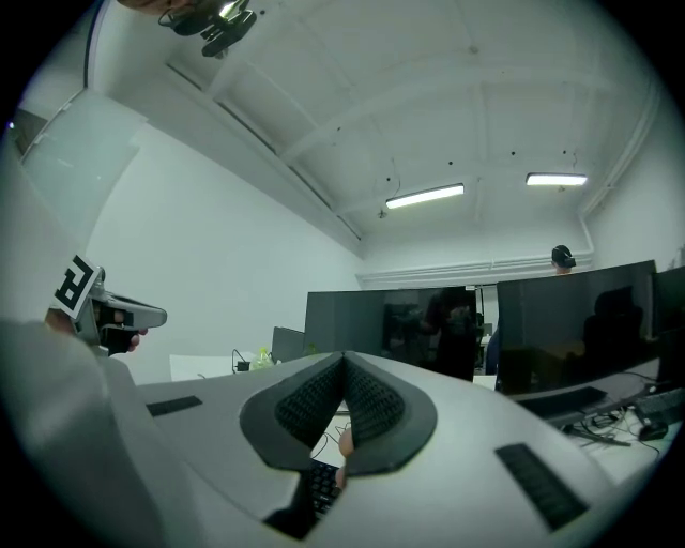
Q1. Estimate depth: the spot at pixel [399, 176]. I need it in feet. No need to be exact.
A1. 8 feet.

Q2. What is the distance between the camera and the spot at pixel [481, 304] (feet)? No need to be exact.
A2. Its depth is about 9 feet.

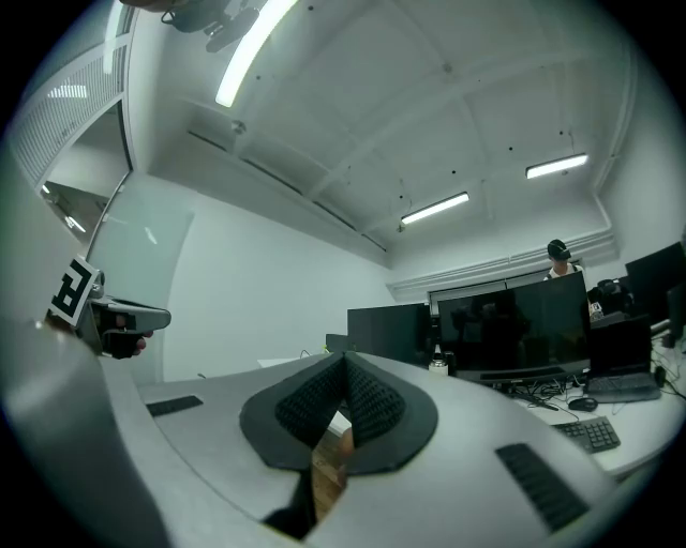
Q3. Estimate depth: the spot at pixel [318, 279]. I need it in feet. No need to be exact.
A3. 9 feet.

Q4. What is the distance between the camera and the spot at pixel [222, 293] (feet)? No need to be exact.
A4. Its depth is about 5 feet.

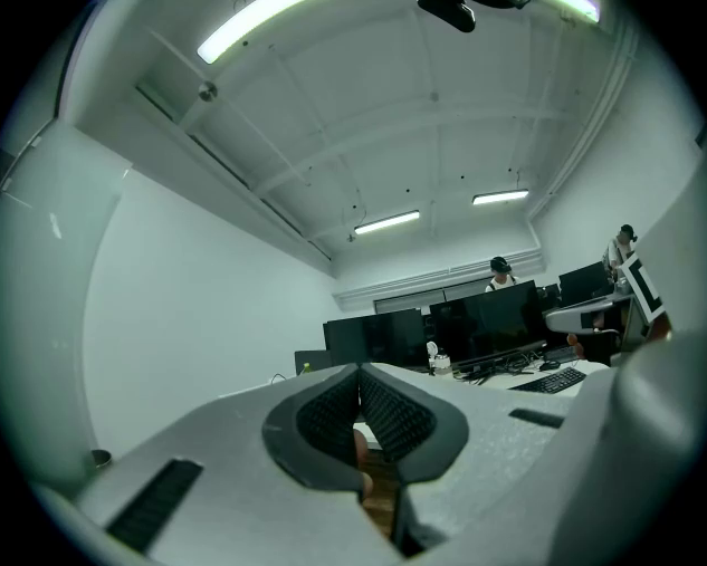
Q5. Estimate depth: the spot at pixel [474, 239]. I need it in feet. No need to be exact.
A5. 12 feet.

Q6. What is the distance between the camera and the spot at pixel [362, 349] (feet)? No need to be exact.
A6. Its depth is about 3 feet.

